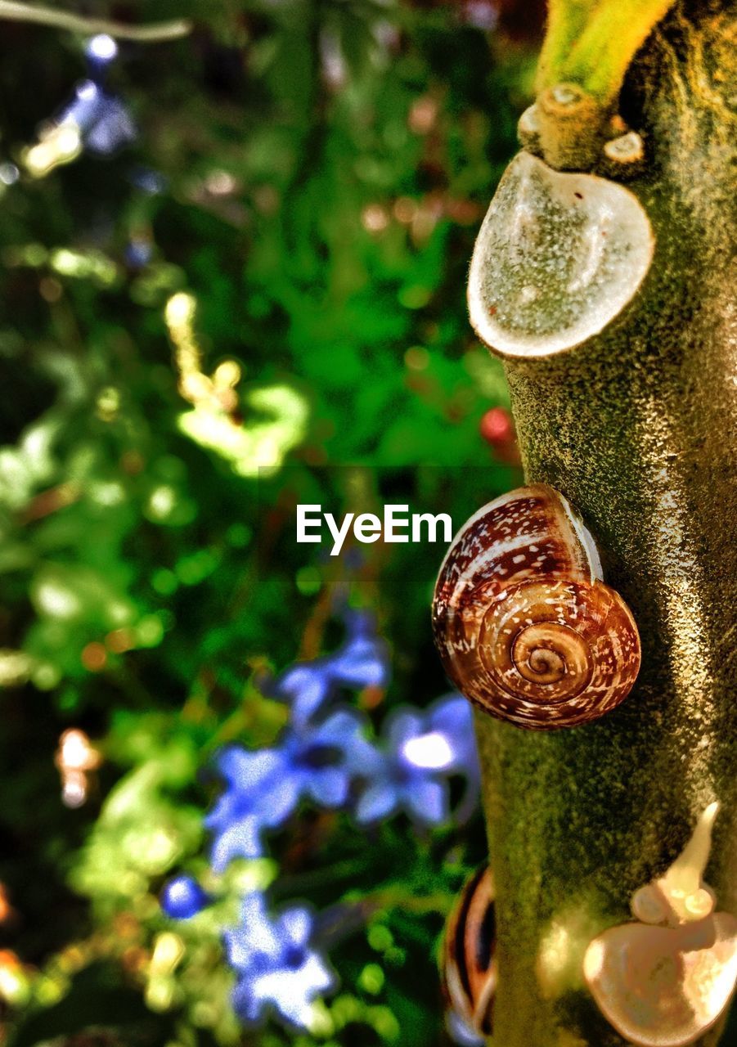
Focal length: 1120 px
Query: How far does the brown snail shell at pixel (x=533, y=616) lie from the point of view of this shot, in inches?
Result: 3.1
Query: How wide should I open the fingers to get around the brown snail shell at pixel (x=533, y=616), in inches?
Result: 0.7
